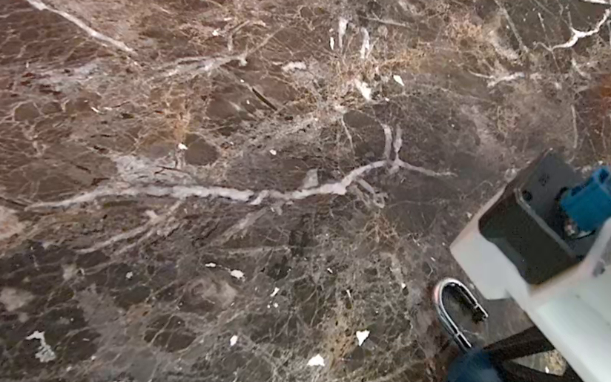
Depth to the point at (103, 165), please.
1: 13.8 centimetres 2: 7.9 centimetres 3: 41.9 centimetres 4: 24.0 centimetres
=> 4
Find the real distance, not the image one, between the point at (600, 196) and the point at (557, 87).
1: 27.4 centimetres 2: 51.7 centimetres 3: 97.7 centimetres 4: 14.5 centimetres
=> 1
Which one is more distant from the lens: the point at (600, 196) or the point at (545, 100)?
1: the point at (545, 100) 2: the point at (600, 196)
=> 1
